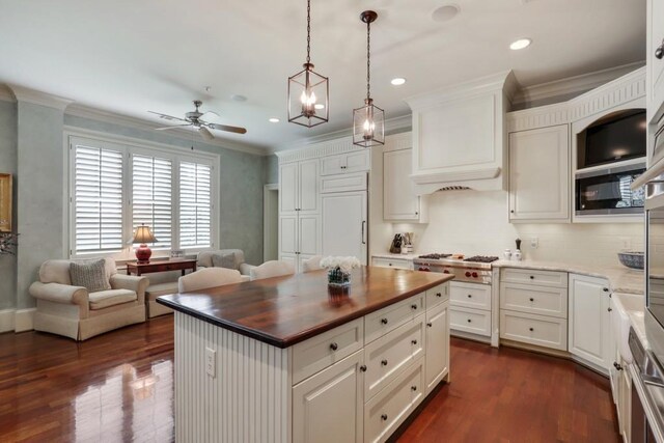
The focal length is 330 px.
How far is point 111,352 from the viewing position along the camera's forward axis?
3.48m

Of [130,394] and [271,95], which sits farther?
[271,95]

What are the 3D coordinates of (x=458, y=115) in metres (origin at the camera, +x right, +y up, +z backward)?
(1.47, 1.23, -3.82)

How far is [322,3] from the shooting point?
2.37 metres

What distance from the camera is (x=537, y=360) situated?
3244 mm

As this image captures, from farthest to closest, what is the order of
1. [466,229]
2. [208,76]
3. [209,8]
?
1. [466,229]
2. [208,76]
3. [209,8]

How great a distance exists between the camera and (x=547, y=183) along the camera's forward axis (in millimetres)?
3469

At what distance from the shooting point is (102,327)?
157 inches

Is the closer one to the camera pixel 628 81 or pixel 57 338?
pixel 628 81

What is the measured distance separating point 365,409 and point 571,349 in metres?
2.55

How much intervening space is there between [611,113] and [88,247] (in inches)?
250

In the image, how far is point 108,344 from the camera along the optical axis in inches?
145

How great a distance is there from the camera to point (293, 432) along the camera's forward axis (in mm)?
1334

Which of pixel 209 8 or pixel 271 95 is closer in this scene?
pixel 209 8

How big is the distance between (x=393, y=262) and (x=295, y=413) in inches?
125

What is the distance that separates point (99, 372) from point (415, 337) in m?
2.85

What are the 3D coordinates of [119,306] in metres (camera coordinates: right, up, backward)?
(-2.71, -1.09, -4.20)

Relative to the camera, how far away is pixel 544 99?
3795 mm

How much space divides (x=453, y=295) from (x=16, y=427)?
12.9 feet

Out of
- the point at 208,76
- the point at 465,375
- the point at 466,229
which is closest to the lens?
the point at 465,375

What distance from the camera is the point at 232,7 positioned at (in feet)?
7.98

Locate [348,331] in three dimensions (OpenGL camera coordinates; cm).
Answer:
(8, -55, -163)

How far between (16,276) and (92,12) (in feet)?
11.6
